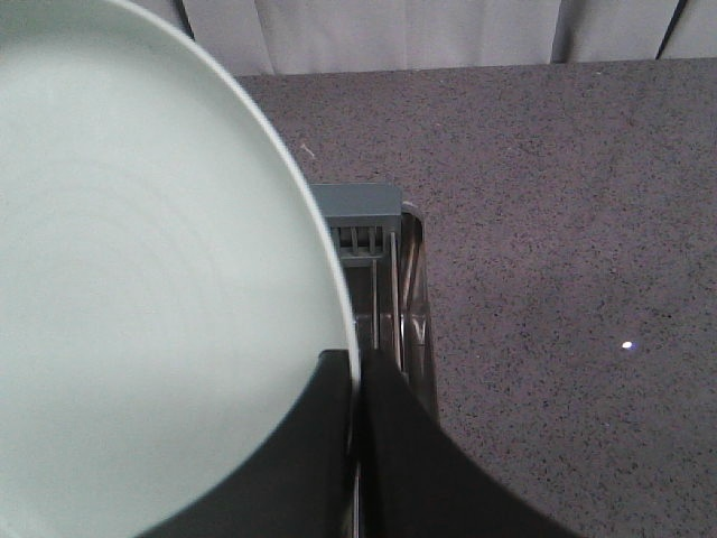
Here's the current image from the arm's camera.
From where the picture was taken, the table at (538, 224) is about 18 inches away.
From the viewpoint of this photo, the plate at (147, 281) is 6 inches away.
Checking the point at (517, 448) against the point at (187, 337), the farther from the camera turns out to be the point at (517, 448).
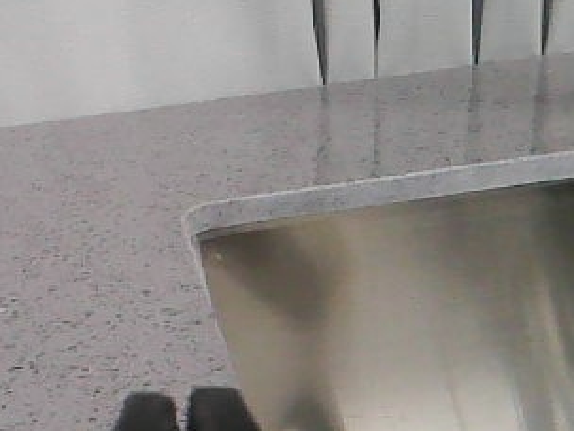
From where the picture was taken, the point at (25, 237) is about 17 inches away.
From the viewpoint of this photo, the point at (257, 186) is 19 inches away.
Checking the point at (101, 78) against the point at (329, 248), the farther from the camera turns out to be the point at (101, 78).
